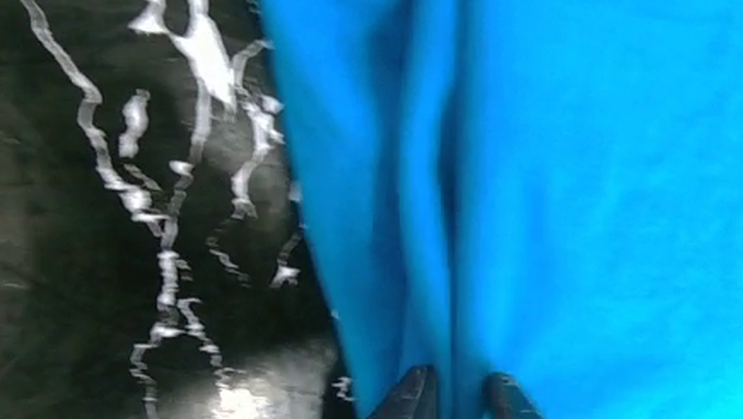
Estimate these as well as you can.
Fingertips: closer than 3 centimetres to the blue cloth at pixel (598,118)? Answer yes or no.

No

